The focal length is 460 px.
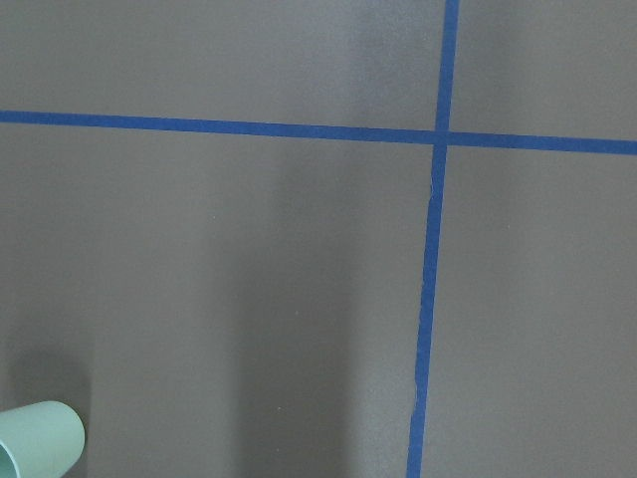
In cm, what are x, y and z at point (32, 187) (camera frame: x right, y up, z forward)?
(-23.7, 4.1, 37.9)

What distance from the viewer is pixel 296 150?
0.36 meters

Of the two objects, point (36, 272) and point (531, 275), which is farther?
point (36, 272)

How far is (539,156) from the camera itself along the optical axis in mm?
339

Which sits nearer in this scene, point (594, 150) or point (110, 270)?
point (594, 150)

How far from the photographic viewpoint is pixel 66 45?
379 mm

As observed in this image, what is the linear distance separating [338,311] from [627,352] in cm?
21.0

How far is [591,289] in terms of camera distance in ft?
1.09

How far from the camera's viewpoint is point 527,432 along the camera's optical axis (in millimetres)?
336

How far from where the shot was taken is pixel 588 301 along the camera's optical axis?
33.3 cm

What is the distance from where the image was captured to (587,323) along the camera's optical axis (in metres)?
0.33

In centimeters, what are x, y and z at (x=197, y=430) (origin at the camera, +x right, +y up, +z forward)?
(-9.5, -15.2, 36.2)

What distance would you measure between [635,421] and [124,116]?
451mm

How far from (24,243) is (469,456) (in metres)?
0.39

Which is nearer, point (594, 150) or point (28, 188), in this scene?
point (594, 150)

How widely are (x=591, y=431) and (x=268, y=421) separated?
238mm

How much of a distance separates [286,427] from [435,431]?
11.3 centimetres

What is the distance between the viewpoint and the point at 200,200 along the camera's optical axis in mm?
365

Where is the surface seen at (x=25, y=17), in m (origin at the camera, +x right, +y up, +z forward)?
(-0.246, 0.185, 0.383)

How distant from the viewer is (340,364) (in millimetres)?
351

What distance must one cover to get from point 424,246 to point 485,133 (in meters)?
0.10
